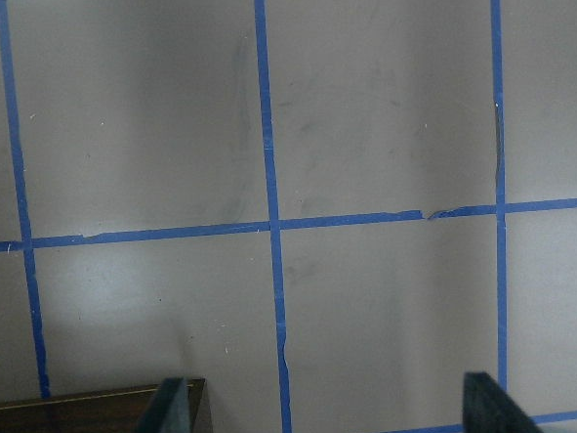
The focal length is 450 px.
**Question:** Work out how far the point at x=208, y=120 is from the camera's viewpoint. Use cm.
**Answer:** about 44.4 cm

**Question:** Give the depth of the point at x=167, y=45 relative to the camera. Use cm.
**Answer:** about 43.5 cm

**Question:** How much distance lies between the point at x=167, y=45 and the point at x=18, y=284, point to point? Use cm.
**Answer:** about 27.6 cm

**Question:** the depth at the point at x=399, y=430? Use cm.
**Answer:** about 48.9 cm

**Question:** Depth of the point at x=18, y=284 from the viewer? Use cm.
**Answer:** about 44.5 cm

**Question:** Depth to the point at x=531, y=145, please. Use cm.
**Answer:** about 47.0 cm

**Question:** Report the depth value at the point at x=238, y=298. Use cm.
**Answer:** about 46.3 cm

